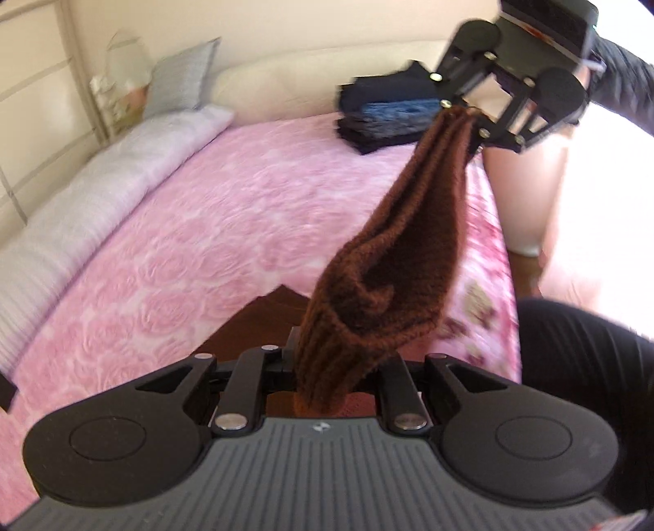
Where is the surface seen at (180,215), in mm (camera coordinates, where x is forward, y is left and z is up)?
(705, 356, 118)

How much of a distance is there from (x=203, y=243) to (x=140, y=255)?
17.2 cm

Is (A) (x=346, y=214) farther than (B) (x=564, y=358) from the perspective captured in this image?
Yes

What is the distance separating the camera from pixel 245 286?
470mm

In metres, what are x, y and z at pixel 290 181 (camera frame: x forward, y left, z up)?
(0.715, 0.073, 0.195)

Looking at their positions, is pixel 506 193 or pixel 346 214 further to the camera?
pixel 506 193

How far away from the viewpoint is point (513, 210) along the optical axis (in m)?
0.944

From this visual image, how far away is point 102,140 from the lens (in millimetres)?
1671

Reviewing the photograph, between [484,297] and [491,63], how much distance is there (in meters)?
0.290

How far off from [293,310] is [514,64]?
14.01 inches

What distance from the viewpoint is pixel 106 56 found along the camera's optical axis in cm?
129.4

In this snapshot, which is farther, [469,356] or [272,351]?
[469,356]

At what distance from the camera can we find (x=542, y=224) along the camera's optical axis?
908 mm

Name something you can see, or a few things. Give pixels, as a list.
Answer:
- brown sweater [404, 244]

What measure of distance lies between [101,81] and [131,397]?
2.363m

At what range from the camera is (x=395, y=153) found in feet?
2.347

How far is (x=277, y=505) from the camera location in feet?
0.125

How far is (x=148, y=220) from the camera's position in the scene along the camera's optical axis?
0.729 meters
